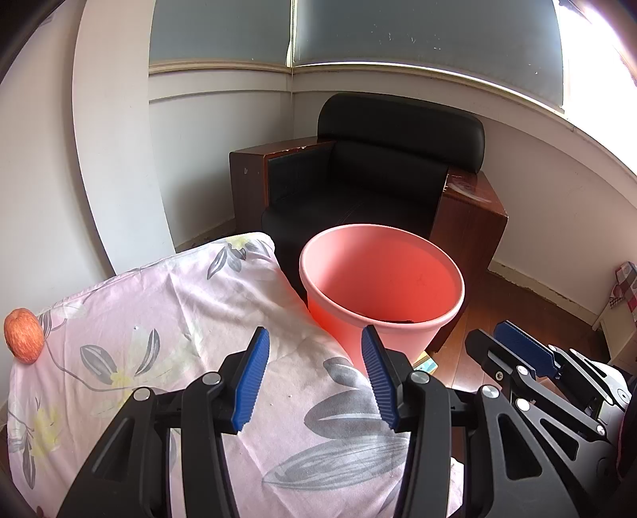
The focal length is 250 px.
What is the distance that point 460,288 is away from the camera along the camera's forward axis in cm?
27.8

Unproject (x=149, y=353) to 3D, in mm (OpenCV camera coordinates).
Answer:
(-193, 96, 223)

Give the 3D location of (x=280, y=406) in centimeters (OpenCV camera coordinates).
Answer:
(-3.3, 12.3, 19.7)

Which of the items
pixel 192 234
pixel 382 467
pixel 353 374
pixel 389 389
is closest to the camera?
pixel 389 389

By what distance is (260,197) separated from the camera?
82.2 centimetres

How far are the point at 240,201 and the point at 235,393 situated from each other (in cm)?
90.9

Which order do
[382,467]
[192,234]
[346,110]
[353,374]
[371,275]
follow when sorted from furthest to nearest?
[192,234]
[346,110]
[371,275]
[353,374]
[382,467]

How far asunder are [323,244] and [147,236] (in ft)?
2.47

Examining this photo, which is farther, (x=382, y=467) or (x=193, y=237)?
(x=193, y=237)

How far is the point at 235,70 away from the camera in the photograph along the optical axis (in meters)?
0.88

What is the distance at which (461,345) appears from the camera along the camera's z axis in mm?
792

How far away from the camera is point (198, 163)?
3.404ft

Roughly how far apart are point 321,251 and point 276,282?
0.09 m

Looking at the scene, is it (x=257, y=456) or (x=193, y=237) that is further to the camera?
(x=193, y=237)

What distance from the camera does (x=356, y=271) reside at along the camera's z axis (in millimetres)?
431

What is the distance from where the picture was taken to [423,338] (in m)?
0.25

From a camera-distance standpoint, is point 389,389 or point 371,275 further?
point 371,275

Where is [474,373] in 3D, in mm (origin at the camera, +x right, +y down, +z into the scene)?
(567, 371, 692)

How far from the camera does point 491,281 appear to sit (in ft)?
3.65

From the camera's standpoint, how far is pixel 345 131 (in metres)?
1.04

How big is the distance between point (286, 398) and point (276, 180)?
763 mm

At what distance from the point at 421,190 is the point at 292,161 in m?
0.53

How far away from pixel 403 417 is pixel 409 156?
3.578 ft
